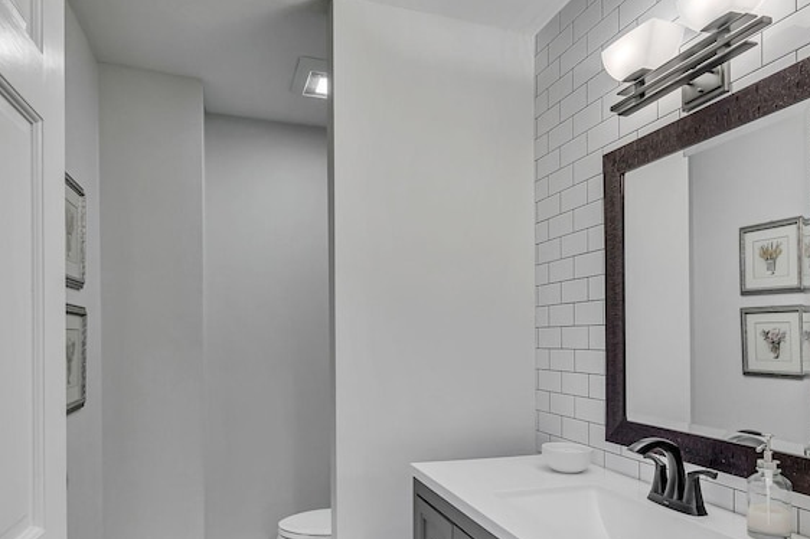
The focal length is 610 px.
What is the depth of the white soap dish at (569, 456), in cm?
185.9
